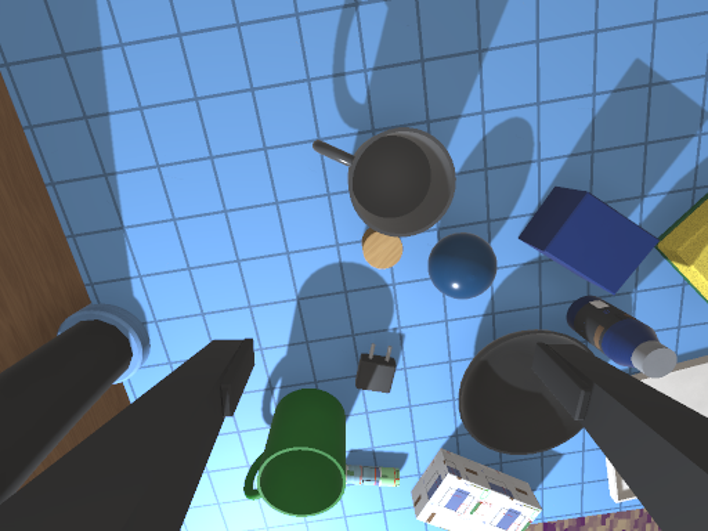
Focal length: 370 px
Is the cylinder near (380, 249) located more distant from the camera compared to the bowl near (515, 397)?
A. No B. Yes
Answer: A
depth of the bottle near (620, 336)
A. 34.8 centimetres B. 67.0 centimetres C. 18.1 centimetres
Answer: A
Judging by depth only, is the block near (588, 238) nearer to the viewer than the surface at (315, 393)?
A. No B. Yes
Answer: B
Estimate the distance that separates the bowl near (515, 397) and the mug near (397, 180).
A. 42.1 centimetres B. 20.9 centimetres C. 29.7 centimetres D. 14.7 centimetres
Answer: C
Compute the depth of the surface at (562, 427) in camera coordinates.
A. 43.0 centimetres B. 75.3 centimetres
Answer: A
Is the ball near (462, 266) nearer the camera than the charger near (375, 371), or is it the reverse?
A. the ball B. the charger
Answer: A
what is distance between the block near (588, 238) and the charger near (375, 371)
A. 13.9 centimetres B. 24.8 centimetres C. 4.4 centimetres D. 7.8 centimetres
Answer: B
